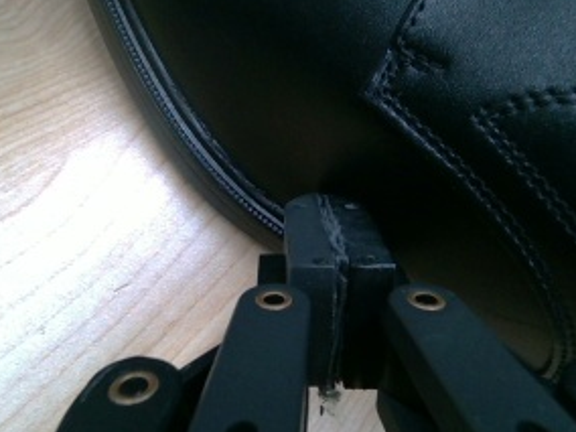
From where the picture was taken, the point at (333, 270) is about 7.7 cm away.
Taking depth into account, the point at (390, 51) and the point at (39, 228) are 9.2 cm apart.
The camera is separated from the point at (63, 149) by 11.6 cm.
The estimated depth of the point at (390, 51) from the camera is 7.5 cm.
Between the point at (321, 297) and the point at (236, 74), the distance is 4.9 cm.
